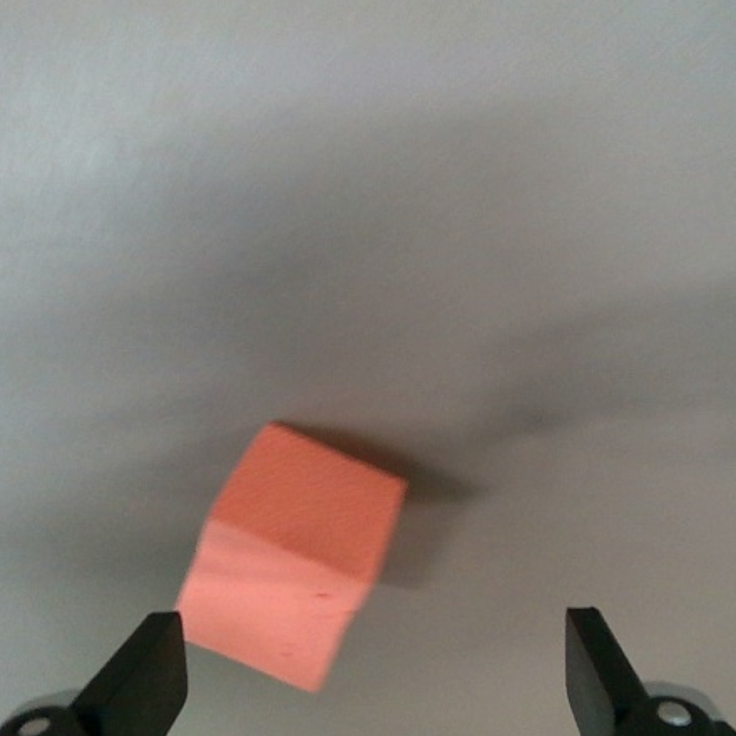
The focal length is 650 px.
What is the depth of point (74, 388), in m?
0.262
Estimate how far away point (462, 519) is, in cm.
26.6
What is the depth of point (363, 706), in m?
0.331
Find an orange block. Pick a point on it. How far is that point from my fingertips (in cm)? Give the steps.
Where the fingertips would meet: at (376, 619), depth ~ 16.4 cm
Orange block: at (293, 541), depth ~ 21.4 cm
Forward = object depth - fingertip depth = 21.4 - 16.4 = 5.0 cm
Right of the fingertips ~ -3.1 cm
Down from the fingertips ~ -0.8 cm
Distance = sqrt(forward**2 + right**2 + down**2) = sqrt(5.0**2 + (-3.1)**2 + (-0.8)**2) = 5.9 cm
